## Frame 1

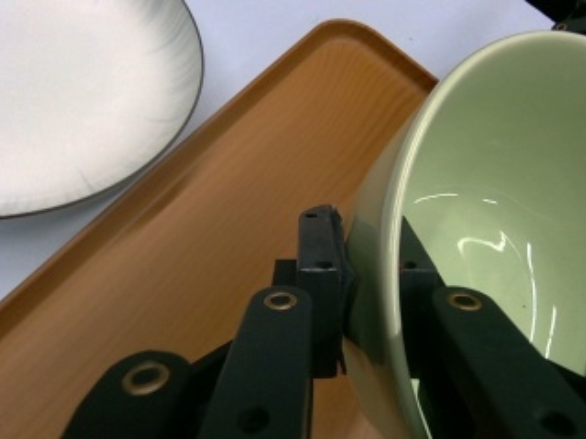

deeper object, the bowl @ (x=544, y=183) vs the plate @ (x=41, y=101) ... the plate
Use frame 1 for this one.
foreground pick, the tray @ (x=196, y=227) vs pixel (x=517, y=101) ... pixel (x=517, y=101)
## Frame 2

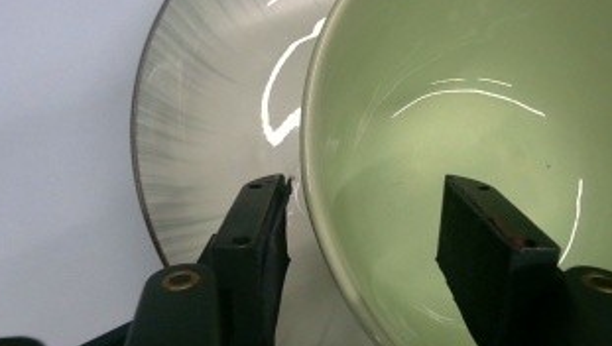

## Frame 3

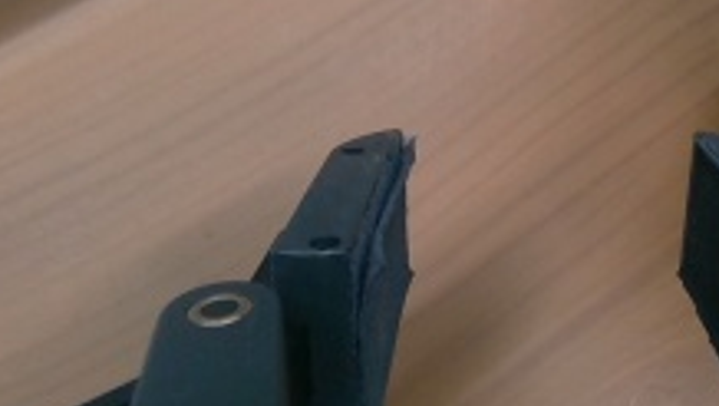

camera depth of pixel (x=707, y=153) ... 89 millimetres
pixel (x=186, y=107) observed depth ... 148 millimetres
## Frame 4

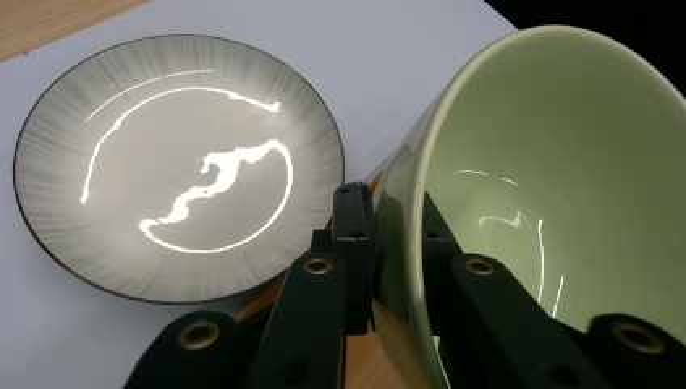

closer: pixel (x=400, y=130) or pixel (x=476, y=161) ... pixel (x=476, y=161)
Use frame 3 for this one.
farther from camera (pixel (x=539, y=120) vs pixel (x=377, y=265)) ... pixel (x=539, y=120)
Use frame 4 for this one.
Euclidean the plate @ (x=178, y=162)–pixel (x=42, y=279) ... 96 millimetres
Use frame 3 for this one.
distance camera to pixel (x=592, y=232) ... 142 millimetres
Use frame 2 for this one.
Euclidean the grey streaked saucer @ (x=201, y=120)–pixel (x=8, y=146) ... 66 millimetres
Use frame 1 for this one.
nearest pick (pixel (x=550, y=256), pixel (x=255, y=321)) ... pixel (x=255, y=321)
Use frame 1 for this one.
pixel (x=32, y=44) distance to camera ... 219 millimetres
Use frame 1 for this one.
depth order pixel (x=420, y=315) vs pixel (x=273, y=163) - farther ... pixel (x=273, y=163)
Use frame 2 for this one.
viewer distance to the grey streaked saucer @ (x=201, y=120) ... 140 millimetres
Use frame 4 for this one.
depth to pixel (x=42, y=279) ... 190 millimetres
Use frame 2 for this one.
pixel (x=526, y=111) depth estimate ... 149 millimetres
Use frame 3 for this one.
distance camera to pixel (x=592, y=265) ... 141 millimetres
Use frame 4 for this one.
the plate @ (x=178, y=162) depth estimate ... 230 millimetres
